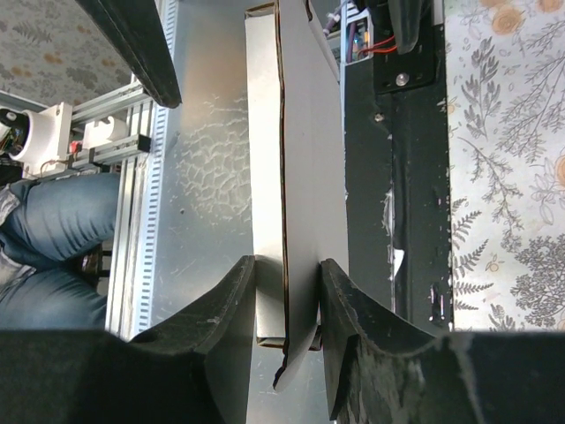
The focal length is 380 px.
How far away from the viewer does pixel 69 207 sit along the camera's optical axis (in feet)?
2.868

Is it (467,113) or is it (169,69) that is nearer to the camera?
(169,69)

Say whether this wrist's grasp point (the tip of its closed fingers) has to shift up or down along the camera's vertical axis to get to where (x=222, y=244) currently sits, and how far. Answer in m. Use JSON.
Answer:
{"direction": "down", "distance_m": 0.028}

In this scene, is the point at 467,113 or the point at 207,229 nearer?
the point at 467,113

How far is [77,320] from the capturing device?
77.0 centimetres

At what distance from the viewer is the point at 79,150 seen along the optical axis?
0.831 meters

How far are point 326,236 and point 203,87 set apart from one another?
1.814 ft

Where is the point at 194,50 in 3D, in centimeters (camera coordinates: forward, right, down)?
(67.5, -15.4, -28.3)

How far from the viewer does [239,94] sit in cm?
59.6

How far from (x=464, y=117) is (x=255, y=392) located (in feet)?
1.371

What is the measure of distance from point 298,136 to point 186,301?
0.508 meters

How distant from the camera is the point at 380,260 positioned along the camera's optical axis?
1.405ft

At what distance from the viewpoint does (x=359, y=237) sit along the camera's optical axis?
44.7 cm

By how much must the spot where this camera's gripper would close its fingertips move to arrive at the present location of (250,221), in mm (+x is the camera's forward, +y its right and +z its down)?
(395, -48, -7)

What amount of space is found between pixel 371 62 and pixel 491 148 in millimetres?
183

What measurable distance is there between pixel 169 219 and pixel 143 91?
0.840ft

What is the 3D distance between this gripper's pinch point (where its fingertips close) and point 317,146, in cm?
4.8

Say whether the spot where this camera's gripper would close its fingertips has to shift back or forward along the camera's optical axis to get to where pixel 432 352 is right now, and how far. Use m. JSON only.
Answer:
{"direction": "back", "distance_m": 0.112}

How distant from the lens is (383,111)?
17.89 inches

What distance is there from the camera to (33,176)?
34.20 inches

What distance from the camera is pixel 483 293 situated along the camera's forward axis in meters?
0.368

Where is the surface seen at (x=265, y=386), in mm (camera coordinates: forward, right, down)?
(487, -22, 224)

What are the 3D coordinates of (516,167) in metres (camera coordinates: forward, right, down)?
(0.368, 0.231, -0.044)

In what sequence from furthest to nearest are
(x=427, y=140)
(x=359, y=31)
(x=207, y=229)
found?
(x=207, y=229), (x=359, y=31), (x=427, y=140)

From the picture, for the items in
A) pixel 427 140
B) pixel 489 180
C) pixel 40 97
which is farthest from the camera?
pixel 40 97

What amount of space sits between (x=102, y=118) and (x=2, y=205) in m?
0.385
